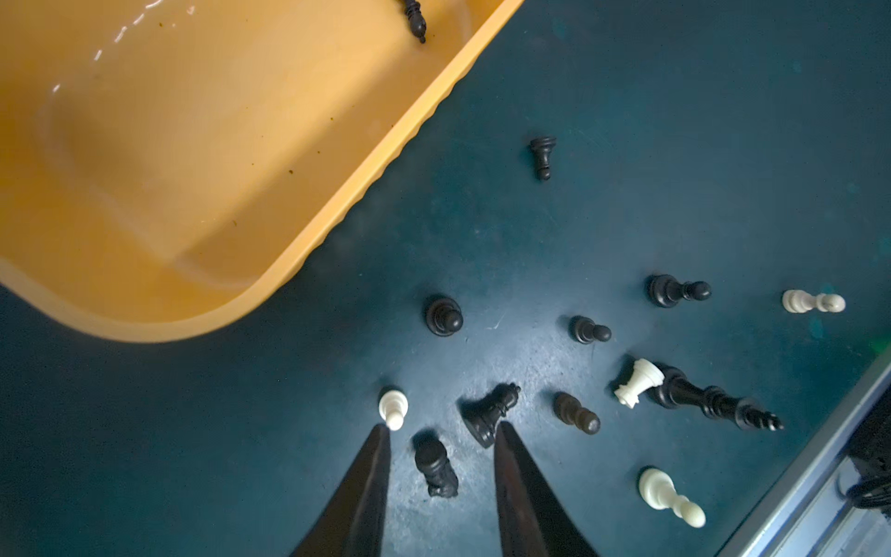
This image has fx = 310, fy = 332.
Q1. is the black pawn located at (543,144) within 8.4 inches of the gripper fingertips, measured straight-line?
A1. yes

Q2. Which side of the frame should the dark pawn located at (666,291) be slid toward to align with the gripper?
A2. left

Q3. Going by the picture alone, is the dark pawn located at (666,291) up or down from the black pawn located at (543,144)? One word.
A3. down

